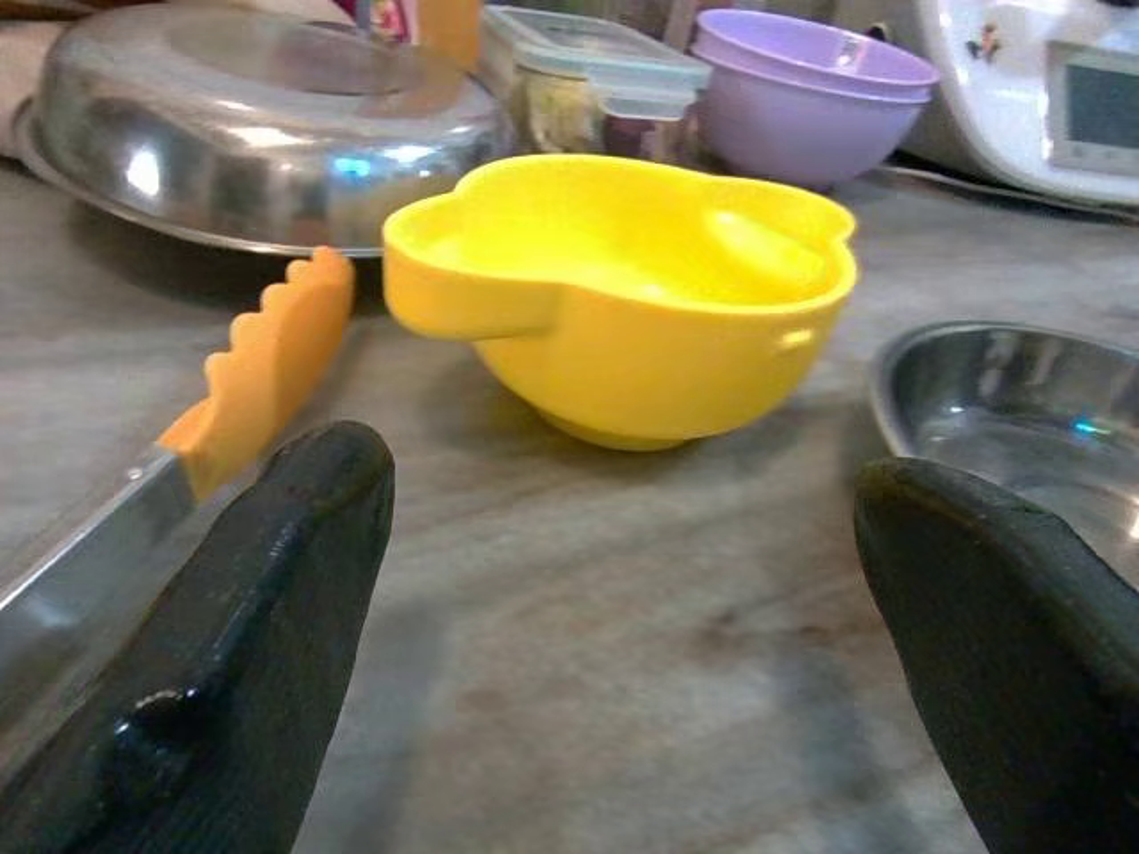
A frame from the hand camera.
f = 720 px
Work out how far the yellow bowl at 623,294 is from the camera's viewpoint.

152 millimetres

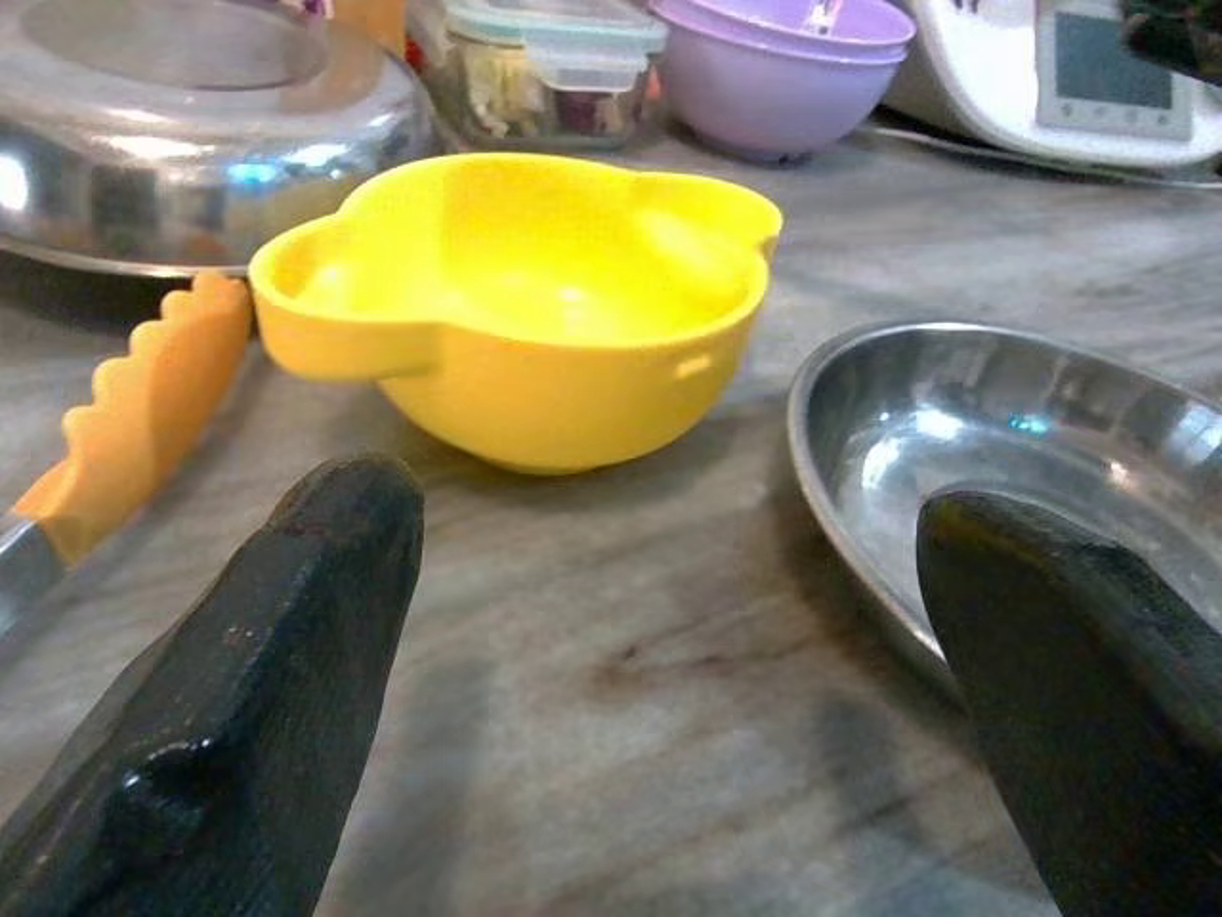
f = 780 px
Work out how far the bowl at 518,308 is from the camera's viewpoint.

236 millimetres

